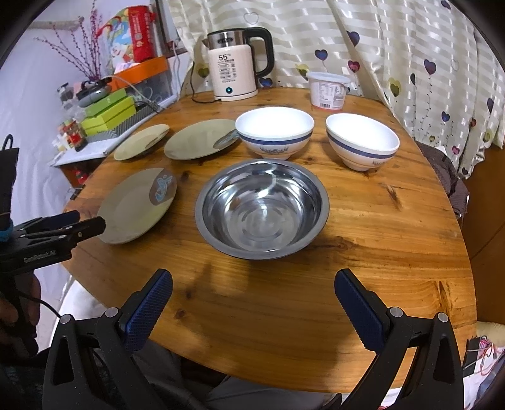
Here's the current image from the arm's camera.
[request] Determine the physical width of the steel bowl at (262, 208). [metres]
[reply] The steel bowl at (262, 208): about 0.126 metres.
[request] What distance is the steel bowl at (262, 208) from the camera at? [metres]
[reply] It's roughly 0.219 metres from the lens.
